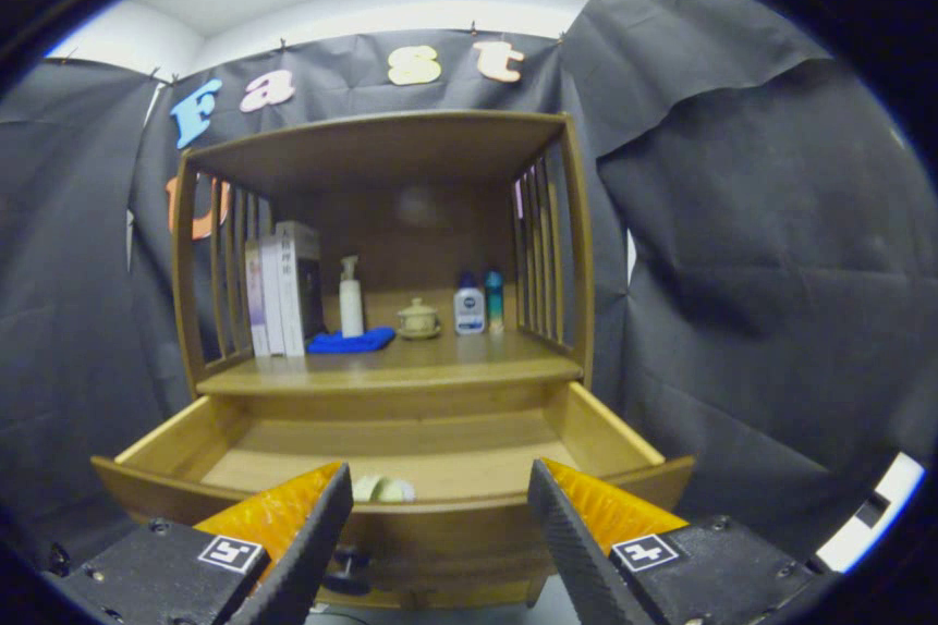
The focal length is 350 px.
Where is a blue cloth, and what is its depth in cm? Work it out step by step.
Position in the image: (331, 343)
Opposite edges: (307, 347), (393, 336)
Apparent span = √((393 − 307)² + (347 − 336)²) = 87 px
Actual span ≈ 16.6 cm
Depth = focal length × actual span / apparent span = 350 × 16.6 / 87 = 66.8 cm
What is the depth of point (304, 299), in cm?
62.0
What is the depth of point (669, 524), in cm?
7.4
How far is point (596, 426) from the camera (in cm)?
33.9
